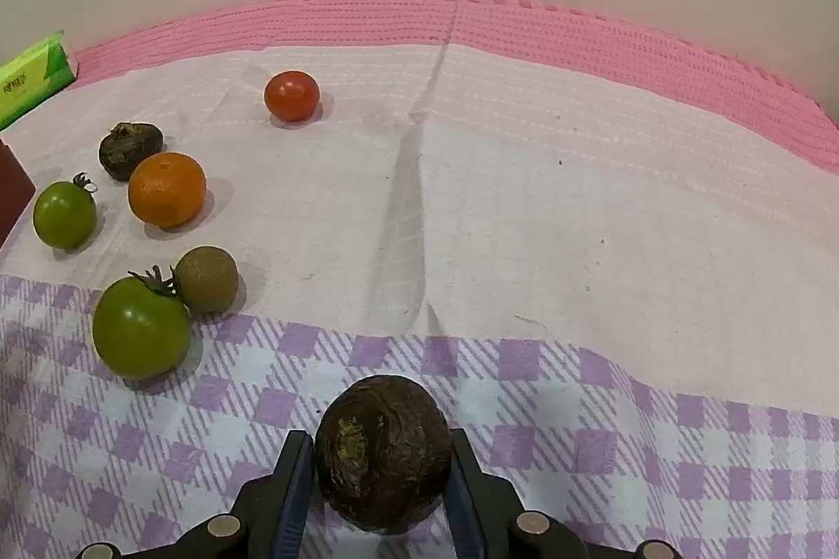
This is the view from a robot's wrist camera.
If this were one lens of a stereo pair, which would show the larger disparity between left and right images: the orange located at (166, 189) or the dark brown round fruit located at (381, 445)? the dark brown round fruit
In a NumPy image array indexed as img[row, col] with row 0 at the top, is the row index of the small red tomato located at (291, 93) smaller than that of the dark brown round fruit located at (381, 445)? yes
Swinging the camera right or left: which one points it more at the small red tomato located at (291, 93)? left
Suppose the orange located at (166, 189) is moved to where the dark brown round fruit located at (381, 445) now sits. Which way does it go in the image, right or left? right
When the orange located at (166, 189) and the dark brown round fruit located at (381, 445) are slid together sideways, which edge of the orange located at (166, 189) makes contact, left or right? right
